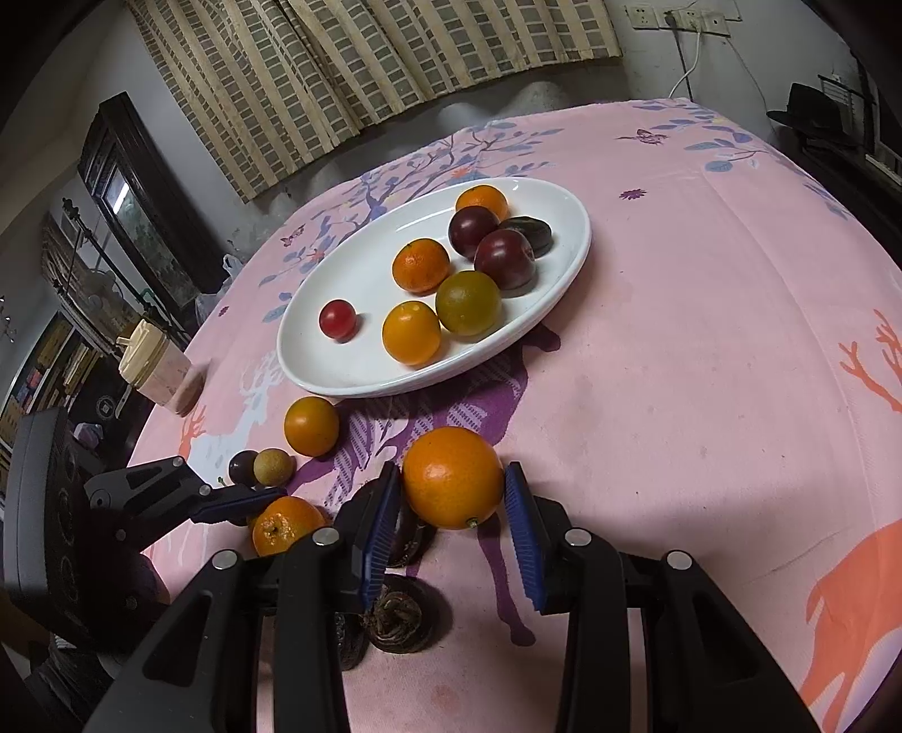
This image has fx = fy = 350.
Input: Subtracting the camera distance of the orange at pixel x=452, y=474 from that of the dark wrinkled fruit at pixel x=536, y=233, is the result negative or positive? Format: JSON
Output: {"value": "positive"}
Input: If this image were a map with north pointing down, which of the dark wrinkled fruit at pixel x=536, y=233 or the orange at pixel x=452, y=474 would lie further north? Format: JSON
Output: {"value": "the orange"}
